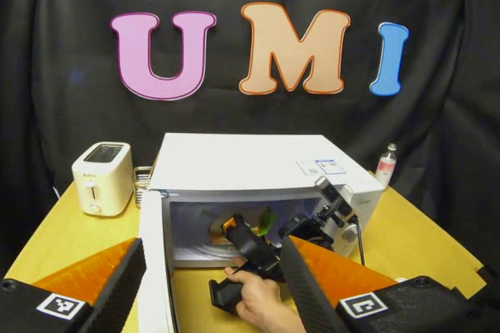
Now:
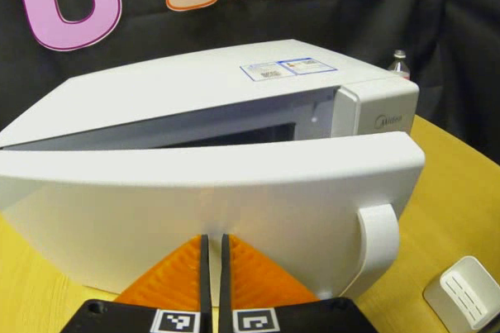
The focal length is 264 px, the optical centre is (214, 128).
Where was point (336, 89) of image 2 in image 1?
[343, 185]
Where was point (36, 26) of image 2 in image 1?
[126, 69]
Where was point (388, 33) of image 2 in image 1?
[389, 126]
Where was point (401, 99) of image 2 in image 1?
[374, 193]
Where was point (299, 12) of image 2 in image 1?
[328, 106]
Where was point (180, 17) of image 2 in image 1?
[244, 97]
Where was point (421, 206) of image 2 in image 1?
[381, 251]
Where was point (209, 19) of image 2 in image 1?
[264, 102]
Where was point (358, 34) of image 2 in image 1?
[367, 125]
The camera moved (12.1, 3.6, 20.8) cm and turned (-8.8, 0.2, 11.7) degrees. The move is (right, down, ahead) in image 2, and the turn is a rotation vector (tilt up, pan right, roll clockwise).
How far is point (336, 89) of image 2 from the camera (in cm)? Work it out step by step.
In image 1: (343, 185)
Lens distortion: too large to triangulate
Estimated depth ≈ 17.4 cm
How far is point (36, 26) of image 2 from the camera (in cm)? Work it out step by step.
In image 1: (126, 69)
Lens distortion: too large to triangulate
Estimated depth ≈ 47.4 cm
